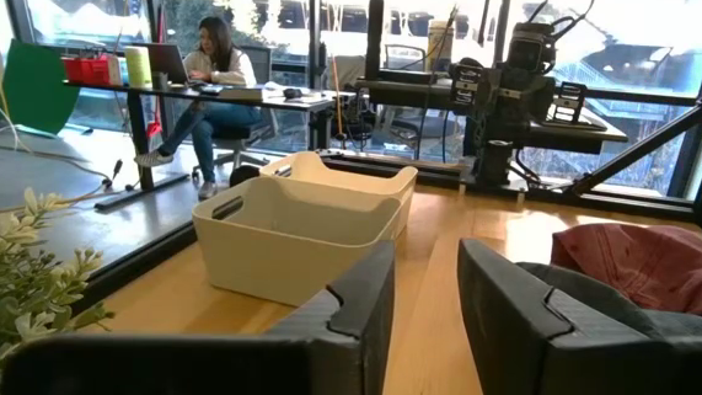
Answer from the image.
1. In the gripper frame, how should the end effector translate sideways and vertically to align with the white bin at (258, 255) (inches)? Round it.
left: 5, down: 5
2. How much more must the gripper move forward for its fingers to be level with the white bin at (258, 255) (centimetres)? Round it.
24
